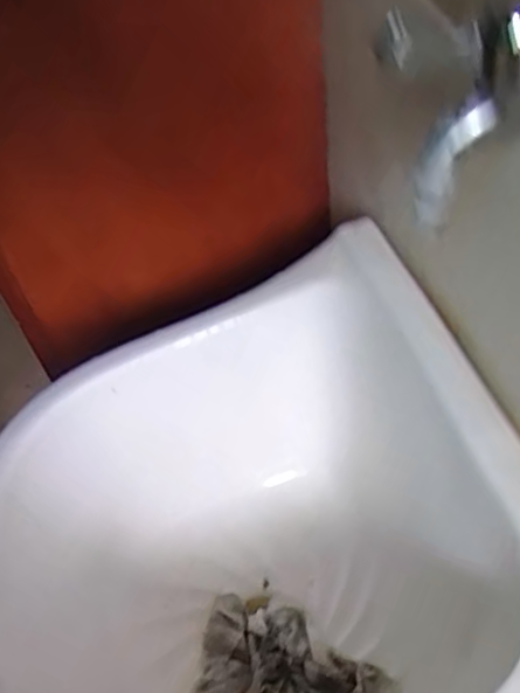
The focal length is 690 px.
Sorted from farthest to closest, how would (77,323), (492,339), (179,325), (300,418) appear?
(77,323) > (300,418) > (179,325) > (492,339)

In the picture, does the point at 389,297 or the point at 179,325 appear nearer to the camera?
the point at 389,297

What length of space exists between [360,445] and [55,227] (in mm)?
369

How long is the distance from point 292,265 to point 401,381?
0.14 metres

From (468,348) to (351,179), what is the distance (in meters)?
0.25

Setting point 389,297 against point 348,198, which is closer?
point 389,297

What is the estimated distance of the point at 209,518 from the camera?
738mm

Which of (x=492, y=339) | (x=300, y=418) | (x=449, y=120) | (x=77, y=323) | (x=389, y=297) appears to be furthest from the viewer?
(x=77, y=323)

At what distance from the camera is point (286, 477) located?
0.73m

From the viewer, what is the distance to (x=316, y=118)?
71.8 cm

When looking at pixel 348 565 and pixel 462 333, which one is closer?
pixel 462 333

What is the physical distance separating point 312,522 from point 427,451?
0.17 m

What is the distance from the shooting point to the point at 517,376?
1.458ft

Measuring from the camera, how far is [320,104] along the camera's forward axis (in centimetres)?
70.4

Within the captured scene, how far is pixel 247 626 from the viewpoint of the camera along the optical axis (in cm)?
68.1

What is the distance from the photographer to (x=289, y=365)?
66.3cm

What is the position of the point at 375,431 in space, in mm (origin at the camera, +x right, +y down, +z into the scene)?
(113, 84, 662)

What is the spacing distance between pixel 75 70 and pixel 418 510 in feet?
1.70

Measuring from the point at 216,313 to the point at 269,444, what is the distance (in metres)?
0.17

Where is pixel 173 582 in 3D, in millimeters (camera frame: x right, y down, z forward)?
(-91, 250, 716)

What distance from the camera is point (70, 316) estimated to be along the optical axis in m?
0.77

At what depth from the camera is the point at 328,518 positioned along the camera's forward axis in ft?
2.39

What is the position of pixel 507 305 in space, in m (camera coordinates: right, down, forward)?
(0.162, -0.026, 0.444)
